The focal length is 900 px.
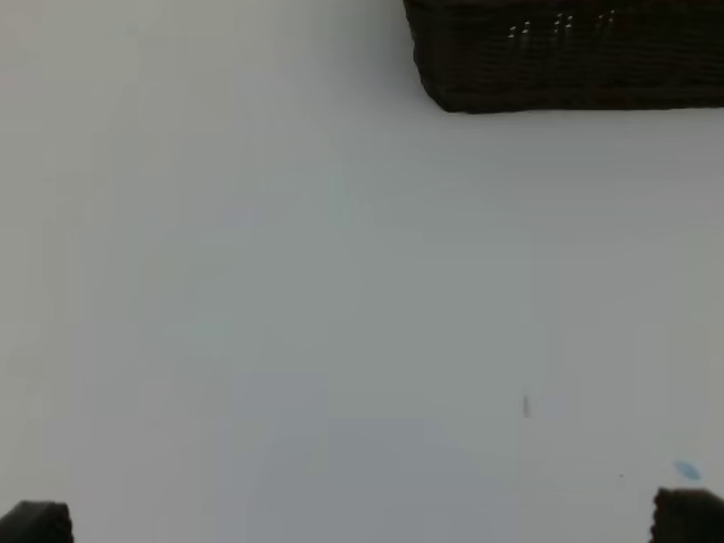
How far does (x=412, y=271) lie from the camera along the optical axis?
467 millimetres

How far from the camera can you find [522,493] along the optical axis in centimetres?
39.5

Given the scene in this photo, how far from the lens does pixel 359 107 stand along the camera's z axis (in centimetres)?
54.0

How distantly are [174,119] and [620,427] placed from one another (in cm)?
30.3

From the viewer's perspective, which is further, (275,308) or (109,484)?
(275,308)

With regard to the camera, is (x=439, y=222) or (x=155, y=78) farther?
(x=155, y=78)

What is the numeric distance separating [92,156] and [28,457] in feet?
0.61

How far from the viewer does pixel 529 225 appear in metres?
0.49

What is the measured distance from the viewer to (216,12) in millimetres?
593

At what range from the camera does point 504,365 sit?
434 mm

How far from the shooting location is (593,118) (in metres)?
0.53

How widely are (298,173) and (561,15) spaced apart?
160 mm

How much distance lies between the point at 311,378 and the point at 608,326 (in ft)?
0.49

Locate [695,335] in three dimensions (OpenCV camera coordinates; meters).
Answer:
(0.162, 0.031, 0.446)

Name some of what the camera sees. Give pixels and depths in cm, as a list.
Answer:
- dark basket (598,46): 48.3 cm

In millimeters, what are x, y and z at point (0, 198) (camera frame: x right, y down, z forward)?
(-198, -40, 495)

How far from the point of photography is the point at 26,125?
52.9cm

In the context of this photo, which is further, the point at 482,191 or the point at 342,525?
the point at 482,191
